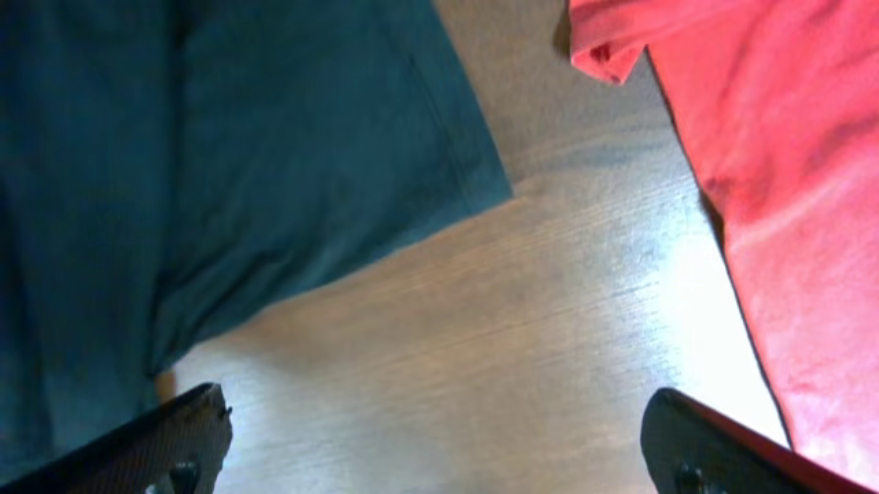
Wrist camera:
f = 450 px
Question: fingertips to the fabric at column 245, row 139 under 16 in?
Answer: yes

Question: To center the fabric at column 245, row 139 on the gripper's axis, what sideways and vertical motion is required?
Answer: 4.2 in left, 0.9 in up

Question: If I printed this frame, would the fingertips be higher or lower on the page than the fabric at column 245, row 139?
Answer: lower

